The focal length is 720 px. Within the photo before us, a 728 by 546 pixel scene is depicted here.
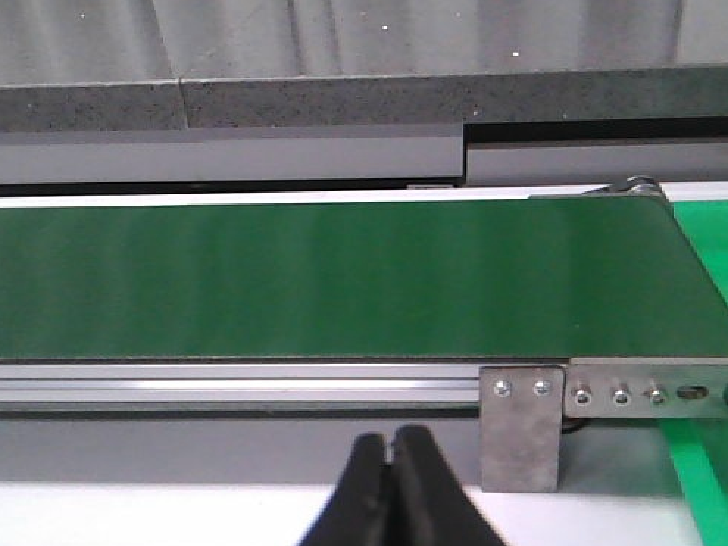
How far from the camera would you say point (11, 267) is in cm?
37.9

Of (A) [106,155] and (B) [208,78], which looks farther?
(A) [106,155]

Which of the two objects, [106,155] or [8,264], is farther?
[106,155]

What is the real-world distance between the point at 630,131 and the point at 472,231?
265 mm

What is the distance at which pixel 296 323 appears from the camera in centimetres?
31.7

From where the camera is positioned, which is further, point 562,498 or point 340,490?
point 562,498

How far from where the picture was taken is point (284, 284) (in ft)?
1.134

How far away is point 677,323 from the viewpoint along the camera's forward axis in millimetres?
298

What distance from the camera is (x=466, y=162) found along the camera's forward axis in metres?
0.596

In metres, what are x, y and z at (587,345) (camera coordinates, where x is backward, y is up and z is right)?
(-0.288, -0.029, 0.090)

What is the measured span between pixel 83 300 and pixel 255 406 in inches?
4.01

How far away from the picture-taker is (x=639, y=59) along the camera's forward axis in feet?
1.783

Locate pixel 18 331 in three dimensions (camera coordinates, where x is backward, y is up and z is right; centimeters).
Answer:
(-32.5, -2.6, -15.2)

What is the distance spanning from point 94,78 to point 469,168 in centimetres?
30.6

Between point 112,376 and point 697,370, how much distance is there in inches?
9.24

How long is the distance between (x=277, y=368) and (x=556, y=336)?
11.6cm

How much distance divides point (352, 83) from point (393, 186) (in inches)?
3.87

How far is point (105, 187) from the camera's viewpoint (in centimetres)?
63.2

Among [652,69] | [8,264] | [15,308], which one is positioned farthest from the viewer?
[652,69]

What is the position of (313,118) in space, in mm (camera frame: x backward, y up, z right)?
(-568, 120, -39)

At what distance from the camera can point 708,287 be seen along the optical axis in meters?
0.321

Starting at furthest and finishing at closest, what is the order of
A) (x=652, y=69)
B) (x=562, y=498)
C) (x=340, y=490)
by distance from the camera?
(x=652, y=69) → (x=562, y=498) → (x=340, y=490)

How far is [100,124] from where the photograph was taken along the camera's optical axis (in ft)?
1.922
